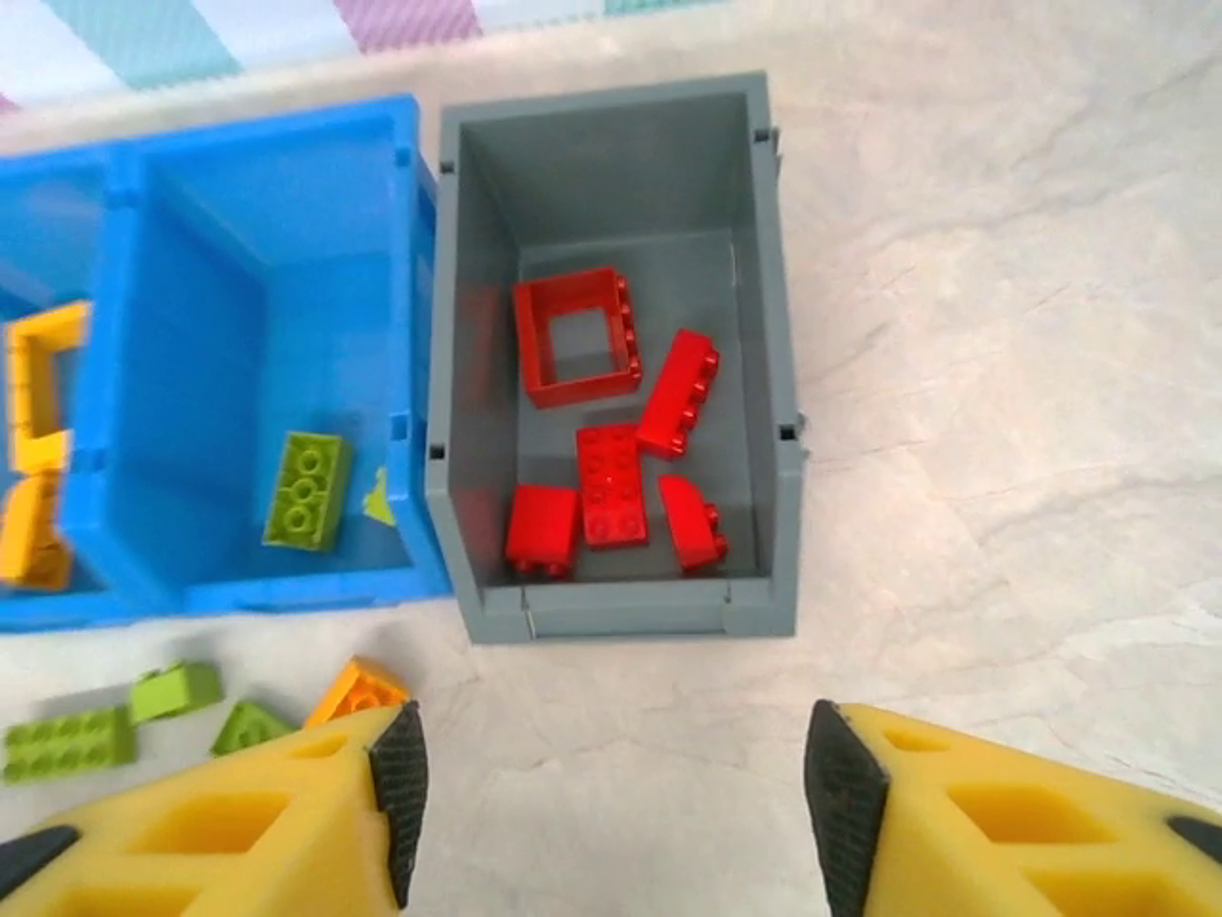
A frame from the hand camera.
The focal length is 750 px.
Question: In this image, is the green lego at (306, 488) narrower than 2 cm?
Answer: No.

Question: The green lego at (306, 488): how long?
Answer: 6.6 cm.

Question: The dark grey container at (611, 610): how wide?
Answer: 15.0 cm.

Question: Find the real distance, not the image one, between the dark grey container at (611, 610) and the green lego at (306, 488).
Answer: 19.5 cm.

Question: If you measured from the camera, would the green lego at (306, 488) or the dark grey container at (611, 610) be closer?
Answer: The dark grey container.

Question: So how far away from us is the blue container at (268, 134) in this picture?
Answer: 36.9 cm.

